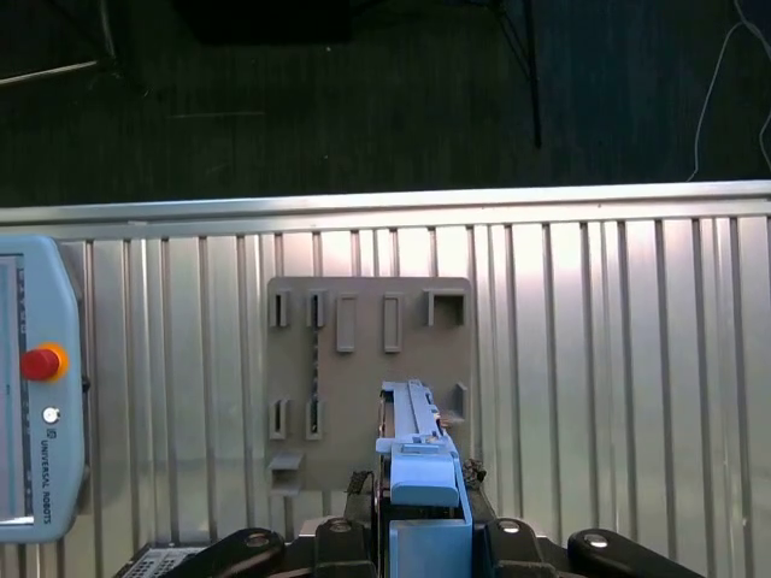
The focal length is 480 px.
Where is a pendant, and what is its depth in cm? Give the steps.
Position in the image: (36, 399)
Opposite edges: (42, 236), (42, 542)
Apparent size = 542 − 236 = 306 px
Actual size ≈ 28.9 cm
Distance from the camera = focal length × actual size ÷ apparent size = 480 × 28.9 ÷ 306 = 45.3 cm
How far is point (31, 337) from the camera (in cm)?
44.6
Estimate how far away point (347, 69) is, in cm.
131.9
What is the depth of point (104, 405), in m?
0.488
